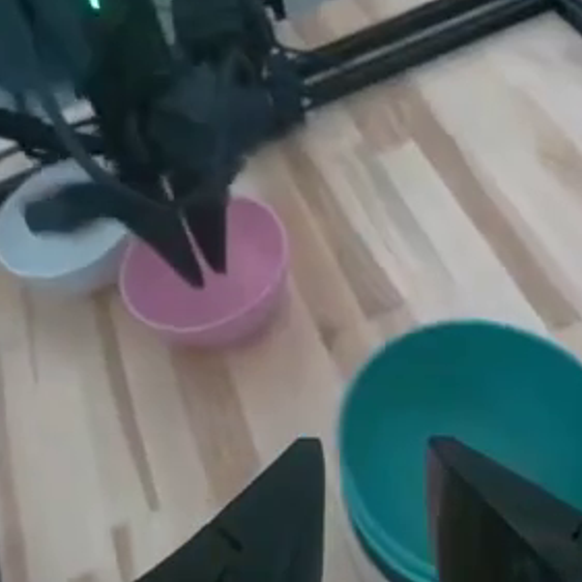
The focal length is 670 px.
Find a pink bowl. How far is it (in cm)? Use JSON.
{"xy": [204, 317], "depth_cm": 60.3}
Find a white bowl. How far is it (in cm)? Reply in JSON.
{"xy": [69, 262], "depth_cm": 66.2}
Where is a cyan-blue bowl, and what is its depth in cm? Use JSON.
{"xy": [475, 382], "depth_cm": 39.9}
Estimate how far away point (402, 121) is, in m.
0.725
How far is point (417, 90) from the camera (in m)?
0.746
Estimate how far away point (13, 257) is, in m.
0.641
